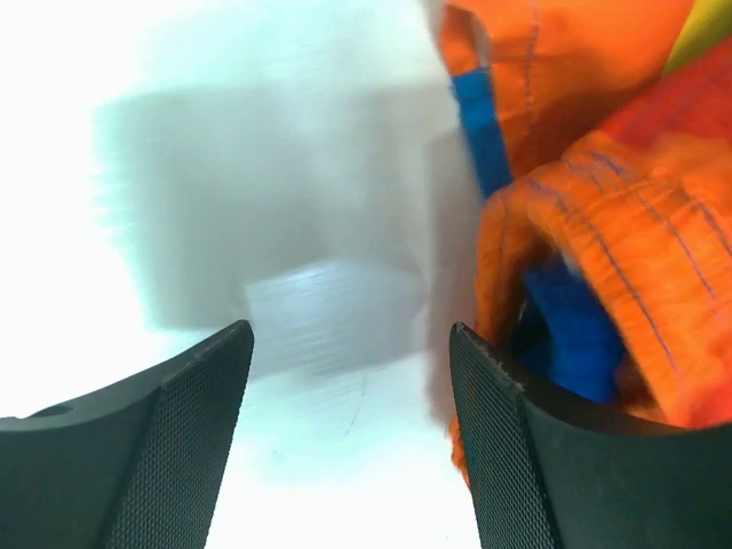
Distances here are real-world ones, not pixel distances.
measured distance the spot at (573, 119) to the spot at (388, 400): 5.1 inches
the spot at (311, 312) camera range: 6.3 inches
the spot at (573, 119) vs the spot at (388, 400) nearer: The spot at (573, 119)
the spot at (405, 178) depth (from camera): 5.7 inches
